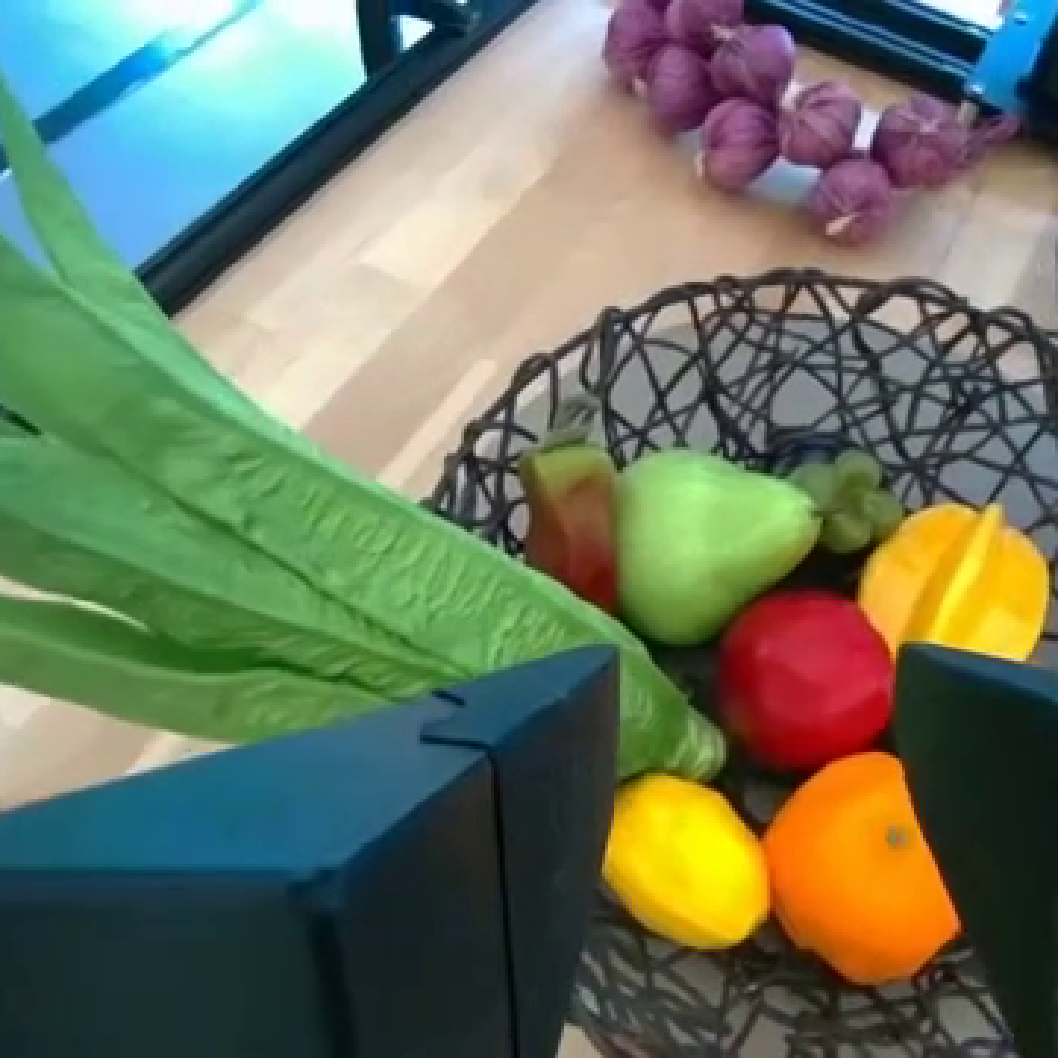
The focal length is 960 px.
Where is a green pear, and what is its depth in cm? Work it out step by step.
Location: (715, 524)
Edge pixels: (618, 548), (812, 548)
Apparent size = 812 - 618 = 194 px
Actual size ~ 7.6 cm
Depth = focal length * actual size / apparent size = 960 * 7.6 / 194 = 37.6 cm
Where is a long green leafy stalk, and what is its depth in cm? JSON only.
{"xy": [168, 509], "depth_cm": 17.1}
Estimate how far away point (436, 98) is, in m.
0.599
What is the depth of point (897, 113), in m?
0.551
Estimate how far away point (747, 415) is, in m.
0.462
